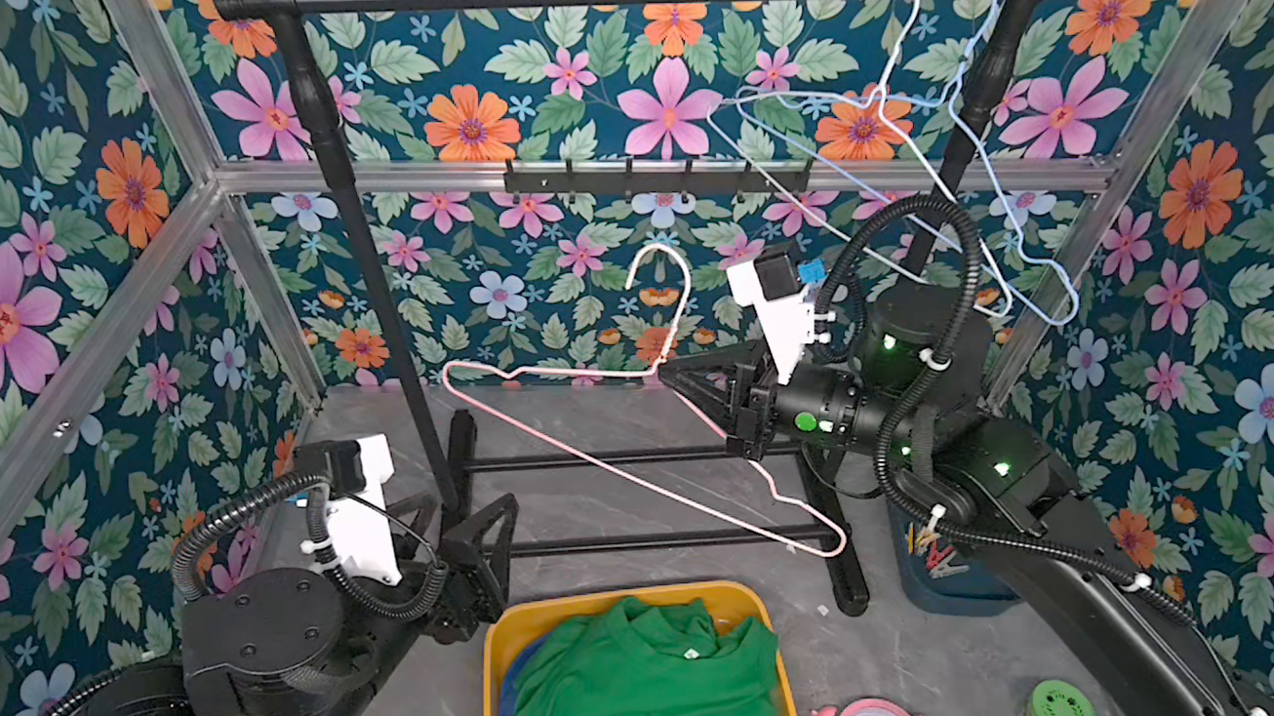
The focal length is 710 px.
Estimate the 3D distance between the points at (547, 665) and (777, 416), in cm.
44.8
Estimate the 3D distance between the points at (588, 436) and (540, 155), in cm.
43.2
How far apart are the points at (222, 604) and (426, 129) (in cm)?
75.2
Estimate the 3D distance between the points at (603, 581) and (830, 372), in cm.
56.1
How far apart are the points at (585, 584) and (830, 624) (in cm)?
33.4
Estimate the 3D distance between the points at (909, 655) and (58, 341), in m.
1.039
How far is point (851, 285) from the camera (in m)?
0.509
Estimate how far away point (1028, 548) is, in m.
0.431
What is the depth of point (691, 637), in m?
0.829
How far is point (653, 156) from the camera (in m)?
0.943
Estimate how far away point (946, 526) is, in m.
0.455
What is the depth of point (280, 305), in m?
1.108
